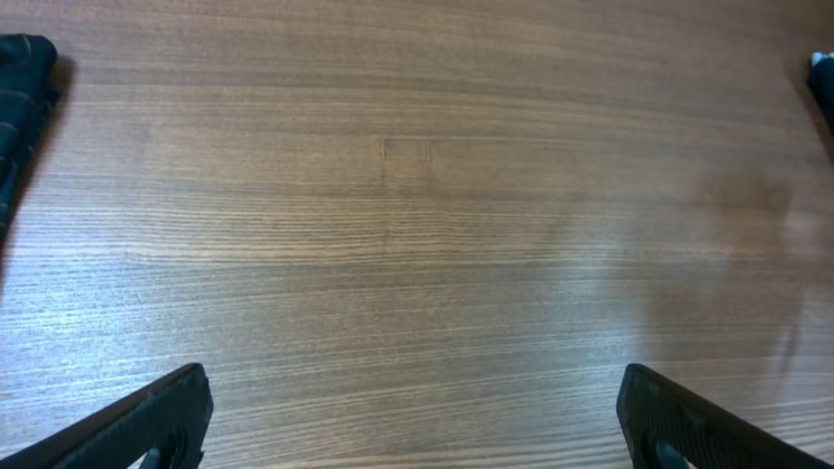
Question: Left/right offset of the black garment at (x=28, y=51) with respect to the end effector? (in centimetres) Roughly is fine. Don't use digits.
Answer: twenty-five centimetres left

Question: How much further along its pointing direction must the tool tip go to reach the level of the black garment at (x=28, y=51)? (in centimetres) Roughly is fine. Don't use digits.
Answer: twenty-two centimetres

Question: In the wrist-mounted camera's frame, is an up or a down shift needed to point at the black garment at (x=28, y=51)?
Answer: up

